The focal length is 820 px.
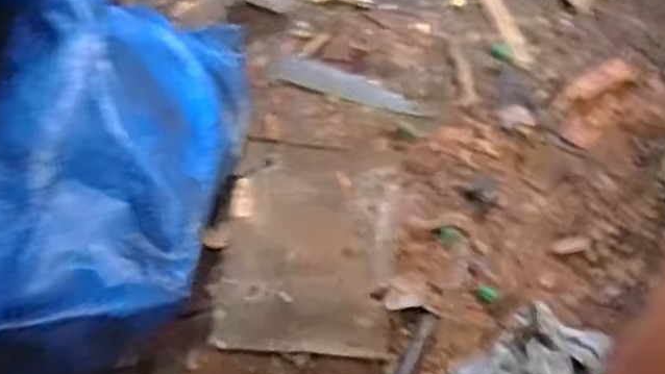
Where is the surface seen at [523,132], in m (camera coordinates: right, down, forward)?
(0.202, -0.057, 0.852)

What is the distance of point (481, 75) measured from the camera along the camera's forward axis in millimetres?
876

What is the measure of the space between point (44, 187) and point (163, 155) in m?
0.121

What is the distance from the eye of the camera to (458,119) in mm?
862

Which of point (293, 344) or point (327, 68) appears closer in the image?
point (293, 344)

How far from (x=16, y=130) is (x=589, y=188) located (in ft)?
1.777

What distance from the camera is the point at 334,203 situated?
0.845m

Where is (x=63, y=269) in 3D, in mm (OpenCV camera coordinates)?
(-188, 57, 619)

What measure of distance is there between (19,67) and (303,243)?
36.0 centimetres

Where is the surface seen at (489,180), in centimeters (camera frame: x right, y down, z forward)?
(16.1, -0.6, 83.7)

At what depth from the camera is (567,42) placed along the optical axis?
879 millimetres

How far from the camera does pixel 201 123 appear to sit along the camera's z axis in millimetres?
768

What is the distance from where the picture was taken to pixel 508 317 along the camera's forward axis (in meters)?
0.789

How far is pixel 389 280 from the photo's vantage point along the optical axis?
0.814m

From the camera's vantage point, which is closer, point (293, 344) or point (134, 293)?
point (134, 293)

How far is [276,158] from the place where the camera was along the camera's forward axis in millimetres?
866

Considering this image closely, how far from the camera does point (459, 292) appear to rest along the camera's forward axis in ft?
2.638

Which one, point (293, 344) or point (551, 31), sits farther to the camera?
point (551, 31)

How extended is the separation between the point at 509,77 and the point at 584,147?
0.364ft

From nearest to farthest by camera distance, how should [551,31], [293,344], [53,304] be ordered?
1. [53,304]
2. [293,344]
3. [551,31]

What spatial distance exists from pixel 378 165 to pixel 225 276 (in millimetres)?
188

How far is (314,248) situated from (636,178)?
337 mm

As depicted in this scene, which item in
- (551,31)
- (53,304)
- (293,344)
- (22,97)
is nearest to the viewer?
(22,97)
